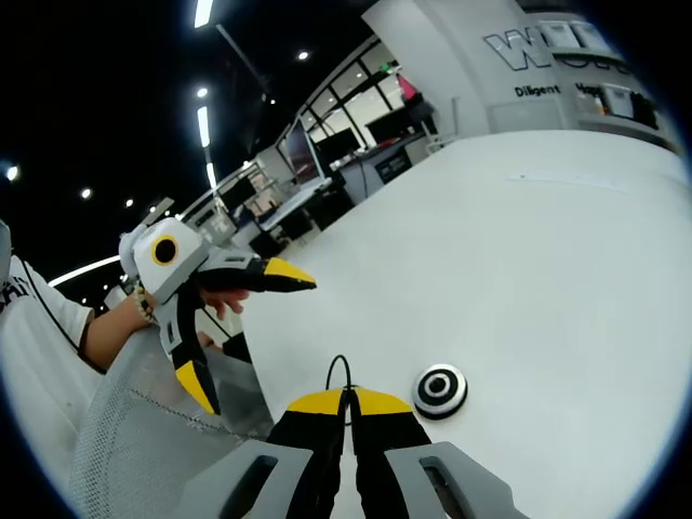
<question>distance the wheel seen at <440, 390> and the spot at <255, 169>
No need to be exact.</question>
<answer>about 480 cm</answer>
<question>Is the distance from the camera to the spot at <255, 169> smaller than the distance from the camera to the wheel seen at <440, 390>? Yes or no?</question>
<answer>no</answer>
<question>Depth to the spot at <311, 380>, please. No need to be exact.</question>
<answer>about 24 cm</answer>
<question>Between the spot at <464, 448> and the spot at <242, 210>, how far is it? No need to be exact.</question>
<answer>about 370 cm</answer>
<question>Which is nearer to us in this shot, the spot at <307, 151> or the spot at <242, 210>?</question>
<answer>the spot at <307, 151></answer>
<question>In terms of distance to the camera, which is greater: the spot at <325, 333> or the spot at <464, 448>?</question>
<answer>the spot at <325, 333></answer>
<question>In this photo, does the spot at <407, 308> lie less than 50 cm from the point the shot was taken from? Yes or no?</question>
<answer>yes</answer>
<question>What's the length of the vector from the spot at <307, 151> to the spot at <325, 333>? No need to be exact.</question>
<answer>about 61 cm</answer>
